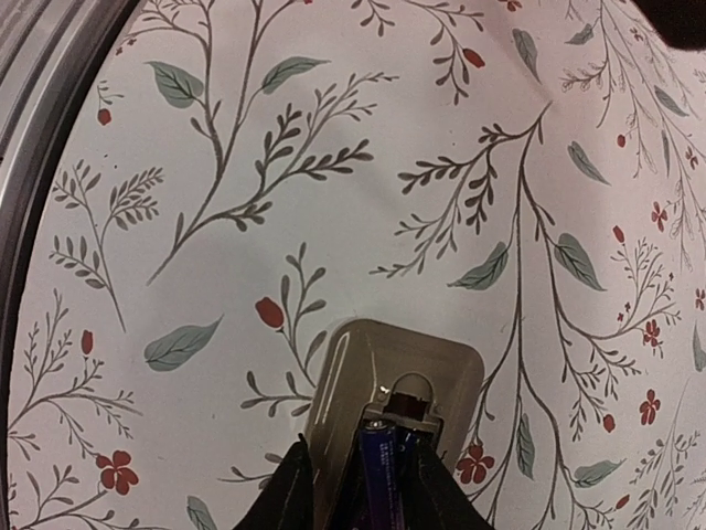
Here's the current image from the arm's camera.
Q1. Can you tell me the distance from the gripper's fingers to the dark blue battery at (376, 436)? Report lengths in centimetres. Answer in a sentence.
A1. The straight-line distance between the gripper tips and the dark blue battery at (376, 436) is 1.2 cm.

